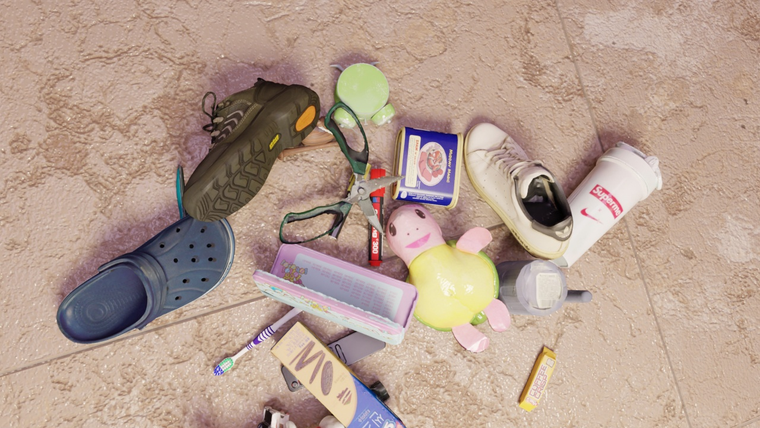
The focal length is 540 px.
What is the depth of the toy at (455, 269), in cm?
79.4
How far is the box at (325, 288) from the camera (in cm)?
73.0
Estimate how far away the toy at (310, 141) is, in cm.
80.5
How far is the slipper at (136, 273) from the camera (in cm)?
71.1
